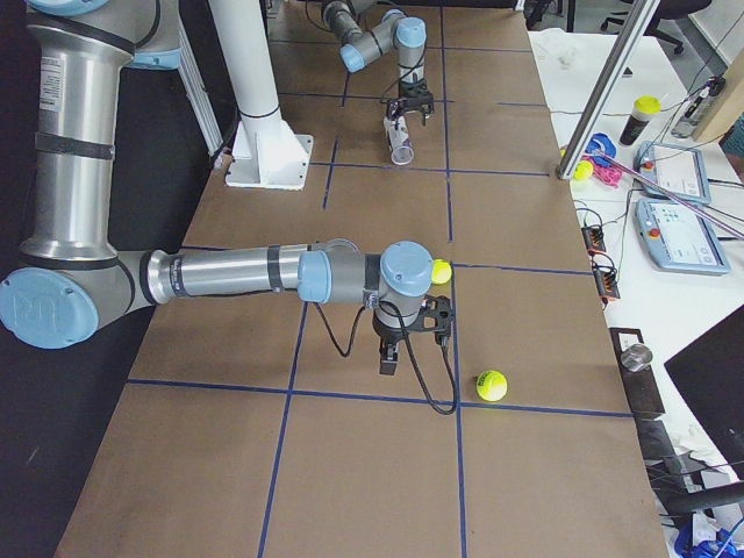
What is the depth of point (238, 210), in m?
1.354
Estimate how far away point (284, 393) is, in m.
1.017
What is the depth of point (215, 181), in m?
1.429
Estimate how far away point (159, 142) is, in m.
1.269
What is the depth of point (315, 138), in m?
1.548
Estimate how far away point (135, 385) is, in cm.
103.0
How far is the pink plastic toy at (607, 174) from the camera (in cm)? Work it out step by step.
Edges: (594, 167), (620, 180)
True size ~ 10.5 cm
Size in the image = sqrt((620 - 594)**2 + (180 - 167)**2) = 29 px
Focal length ~ 430 px
Distance = focal length * true size / size in the image = 430 * 10.5 / 29 = 155.7 cm
